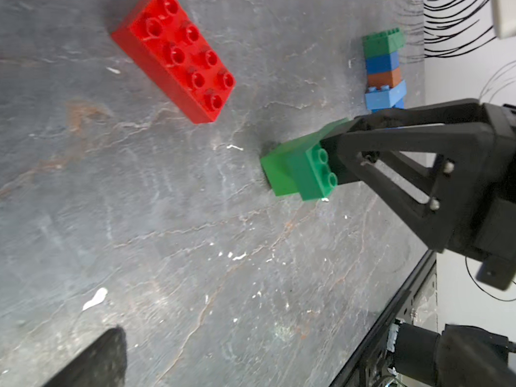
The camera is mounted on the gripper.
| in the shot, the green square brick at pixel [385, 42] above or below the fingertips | Above. |
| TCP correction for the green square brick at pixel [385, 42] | Right 13 centimetres, then up 3 centimetres. |
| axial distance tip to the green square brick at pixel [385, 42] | 34 centimetres. |
